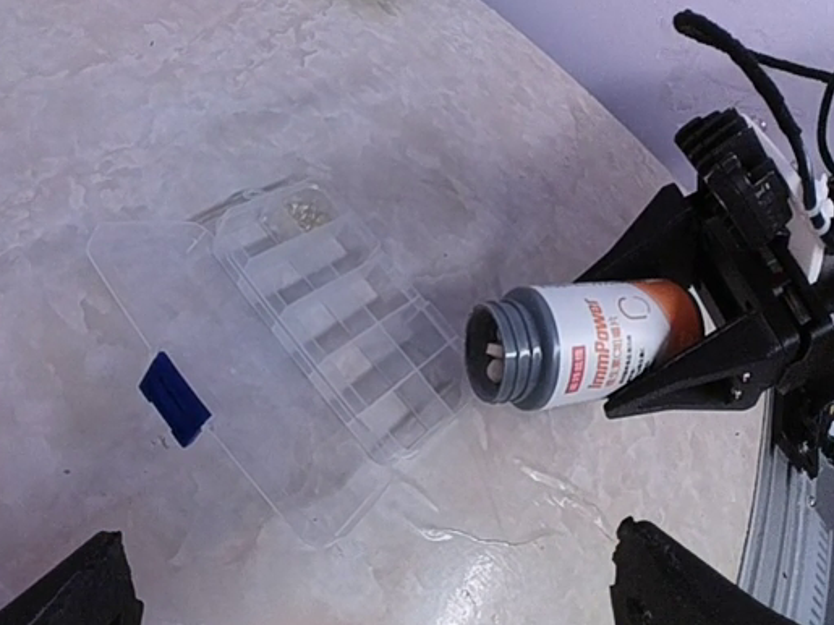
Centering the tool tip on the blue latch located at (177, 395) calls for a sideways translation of 0.071 metres left.
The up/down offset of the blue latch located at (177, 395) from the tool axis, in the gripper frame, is 0.040 metres down.
